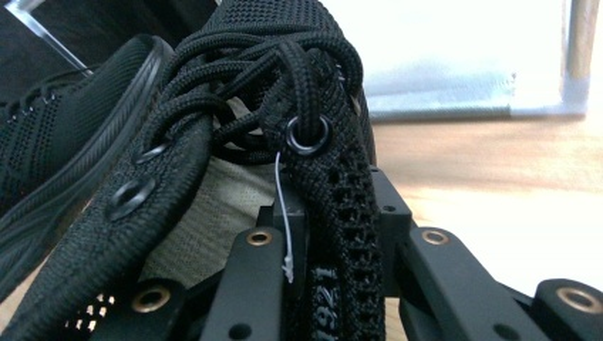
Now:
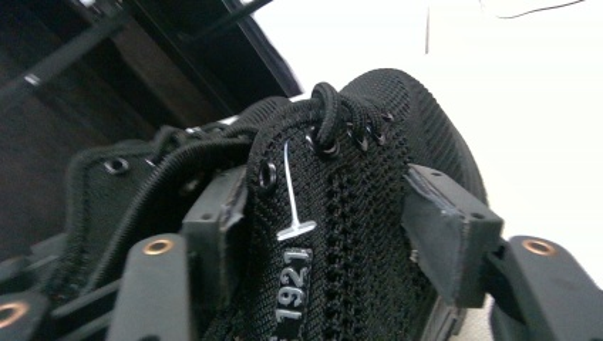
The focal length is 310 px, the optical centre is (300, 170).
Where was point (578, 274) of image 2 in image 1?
on the gripper
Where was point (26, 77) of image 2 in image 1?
out of view
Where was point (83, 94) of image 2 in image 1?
out of view
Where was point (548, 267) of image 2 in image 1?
on the gripper
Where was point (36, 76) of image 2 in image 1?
out of view
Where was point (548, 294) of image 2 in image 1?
on the gripper
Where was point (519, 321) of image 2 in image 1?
on the gripper
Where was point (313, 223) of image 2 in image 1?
out of view
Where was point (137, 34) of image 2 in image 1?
out of view
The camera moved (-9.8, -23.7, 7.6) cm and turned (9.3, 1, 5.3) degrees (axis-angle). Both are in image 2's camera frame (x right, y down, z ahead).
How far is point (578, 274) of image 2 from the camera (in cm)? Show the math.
In image 1: it moves with the camera, so can't triangulate
Estimated depth ≈ 6.2 cm
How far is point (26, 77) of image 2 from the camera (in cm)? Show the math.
In image 1: out of view, so can't triangulate
Estimated depth ≈ 98.6 cm
